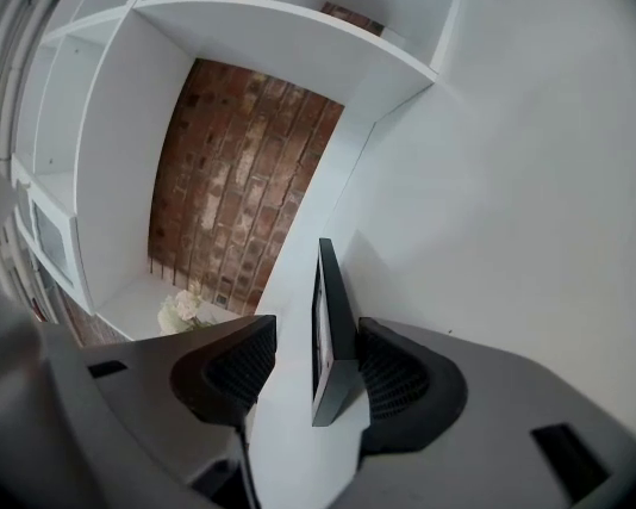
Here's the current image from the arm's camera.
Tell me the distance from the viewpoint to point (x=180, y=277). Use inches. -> 23.7 in
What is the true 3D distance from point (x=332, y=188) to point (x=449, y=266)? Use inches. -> 14.0 in
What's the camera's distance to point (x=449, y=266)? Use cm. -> 10.0 cm
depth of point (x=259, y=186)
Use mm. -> 479 mm
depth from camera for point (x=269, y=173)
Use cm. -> 46.5 cm
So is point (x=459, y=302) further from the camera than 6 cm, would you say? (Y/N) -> Y
